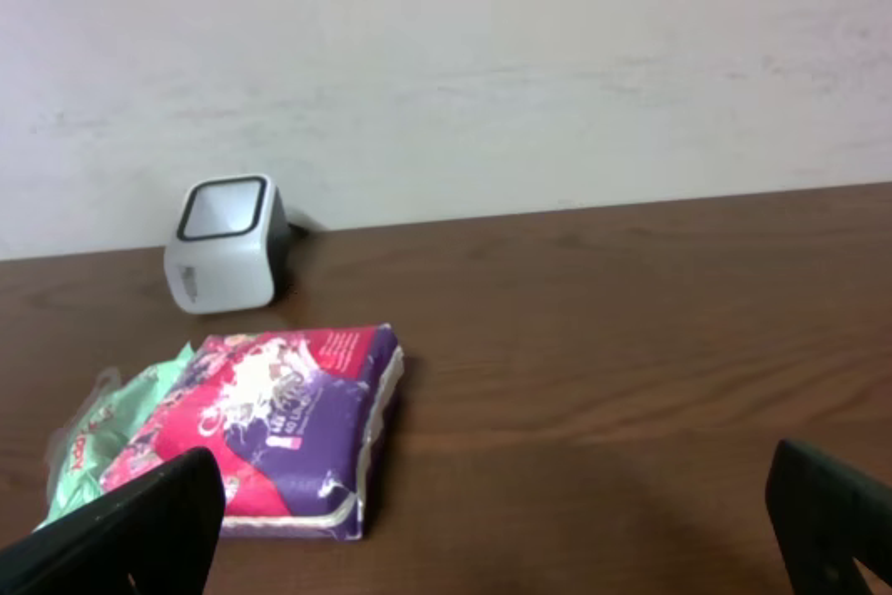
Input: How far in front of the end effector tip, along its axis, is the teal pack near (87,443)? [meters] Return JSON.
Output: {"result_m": 0.143}
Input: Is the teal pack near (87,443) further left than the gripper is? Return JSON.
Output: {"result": true}
